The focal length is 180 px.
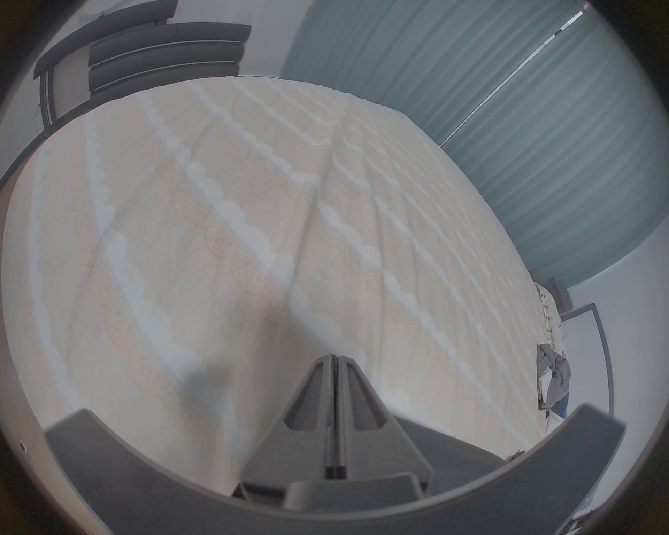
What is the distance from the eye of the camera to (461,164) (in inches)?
41.03

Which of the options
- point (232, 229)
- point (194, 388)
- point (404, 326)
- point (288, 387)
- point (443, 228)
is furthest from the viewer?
point (443, 228)

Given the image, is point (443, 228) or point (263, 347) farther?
point (443, 228)

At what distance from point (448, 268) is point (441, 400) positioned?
16.5cm

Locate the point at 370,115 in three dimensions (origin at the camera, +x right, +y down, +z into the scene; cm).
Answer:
(10.6, -43.7, 41.7)

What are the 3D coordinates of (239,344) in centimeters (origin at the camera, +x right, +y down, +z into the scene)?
(-5.0, 4.1, 8.5)

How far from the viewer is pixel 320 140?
21.5cm

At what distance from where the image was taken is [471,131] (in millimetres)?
874

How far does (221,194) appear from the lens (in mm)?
117

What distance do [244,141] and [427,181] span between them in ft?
1.164

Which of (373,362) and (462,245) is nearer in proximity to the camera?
(373,362)

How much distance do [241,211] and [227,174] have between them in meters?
0.043

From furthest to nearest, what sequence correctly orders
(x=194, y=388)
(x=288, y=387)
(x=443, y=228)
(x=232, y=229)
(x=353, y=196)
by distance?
(x=443, y=228) > (x=353, y=196) > (x=232, y=229) > (x=288, y=387) > (x=194, y=388)

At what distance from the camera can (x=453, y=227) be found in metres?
0.297

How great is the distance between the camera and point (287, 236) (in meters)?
0.127

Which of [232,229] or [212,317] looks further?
[232,229]

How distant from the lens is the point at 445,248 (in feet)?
0.790

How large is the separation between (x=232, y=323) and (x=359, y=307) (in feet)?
0.282

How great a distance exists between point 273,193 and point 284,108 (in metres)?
0.210

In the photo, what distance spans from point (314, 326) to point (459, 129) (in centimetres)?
157.7

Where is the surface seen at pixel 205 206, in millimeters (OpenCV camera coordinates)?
(-90, -43, 107)

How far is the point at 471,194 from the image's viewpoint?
607 mm

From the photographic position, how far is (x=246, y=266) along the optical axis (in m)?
0.105
